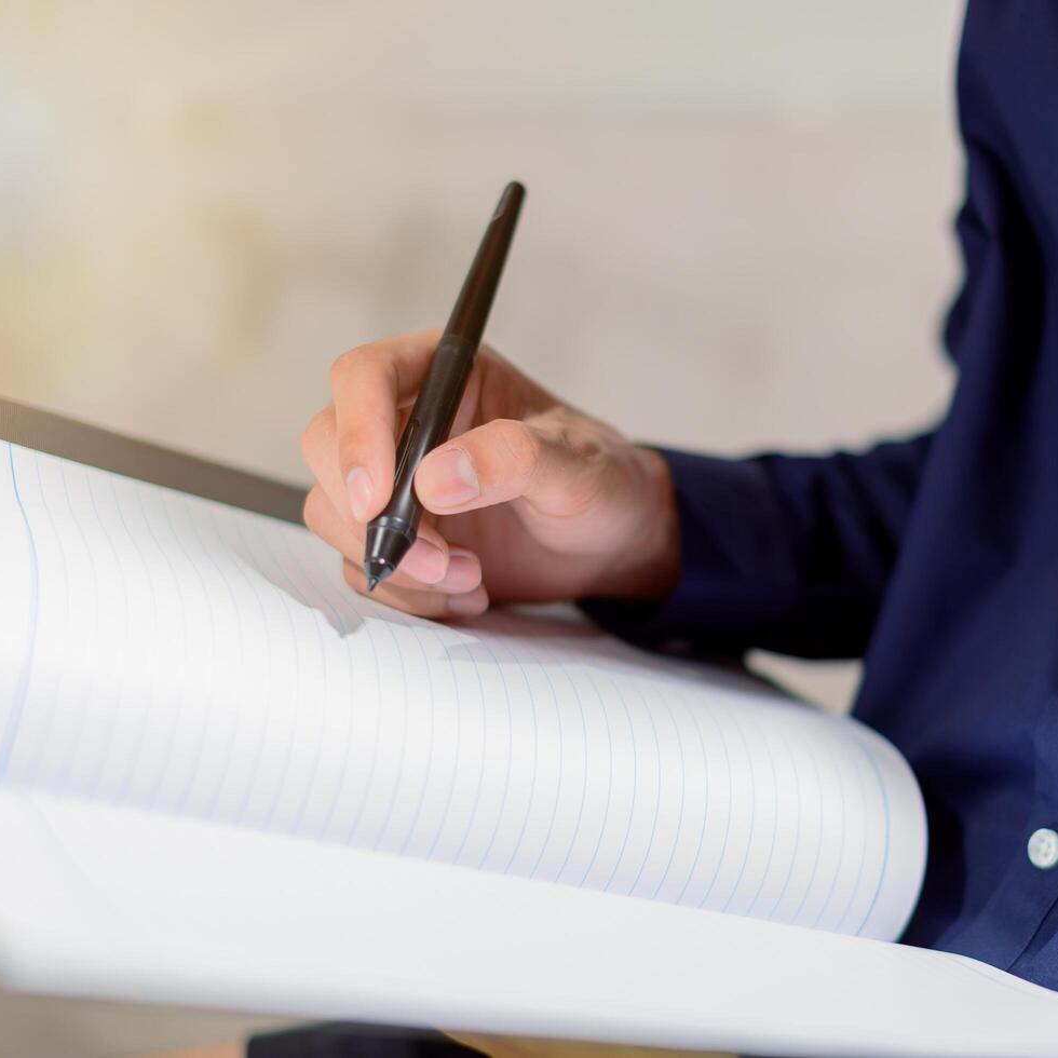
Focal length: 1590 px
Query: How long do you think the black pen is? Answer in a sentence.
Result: I'd put the black pen at 140 millimetres.
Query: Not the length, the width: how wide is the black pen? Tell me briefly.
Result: About 12 millimetres, judging by the image.
